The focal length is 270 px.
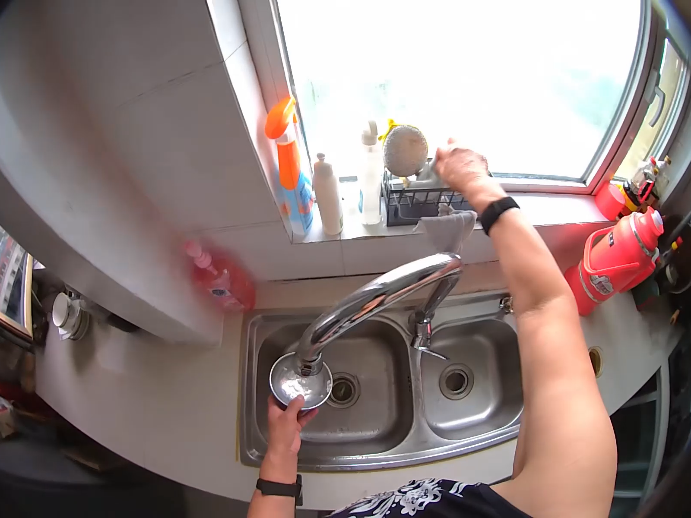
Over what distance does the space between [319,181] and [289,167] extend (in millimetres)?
59

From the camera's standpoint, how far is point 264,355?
0.616 meters

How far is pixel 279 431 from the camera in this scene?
365 mm

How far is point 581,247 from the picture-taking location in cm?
55.6

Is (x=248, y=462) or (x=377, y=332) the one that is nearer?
(x=248, y=462)

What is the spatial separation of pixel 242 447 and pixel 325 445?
0.218m

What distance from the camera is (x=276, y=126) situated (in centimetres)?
34.0

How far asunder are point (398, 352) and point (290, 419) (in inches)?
16.03

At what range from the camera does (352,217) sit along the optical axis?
1.887 ft

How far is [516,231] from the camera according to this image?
0.917ft

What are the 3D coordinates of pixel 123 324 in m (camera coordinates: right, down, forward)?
(-0.681, 0.213, 0.593)

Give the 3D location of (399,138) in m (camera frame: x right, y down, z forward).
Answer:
(0.104, -0.224, 0.458)

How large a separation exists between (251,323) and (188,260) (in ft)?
0.759

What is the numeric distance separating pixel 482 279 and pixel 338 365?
0.486 metres

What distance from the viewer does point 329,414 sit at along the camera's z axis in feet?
2.262

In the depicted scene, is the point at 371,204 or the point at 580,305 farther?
the point at 580,305

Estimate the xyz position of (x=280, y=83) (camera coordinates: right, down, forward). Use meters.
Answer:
(-0.102, -0.281, 0.349)

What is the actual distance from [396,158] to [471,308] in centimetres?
45.4

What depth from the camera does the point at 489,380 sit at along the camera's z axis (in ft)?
2.211

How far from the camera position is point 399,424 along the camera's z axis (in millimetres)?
614
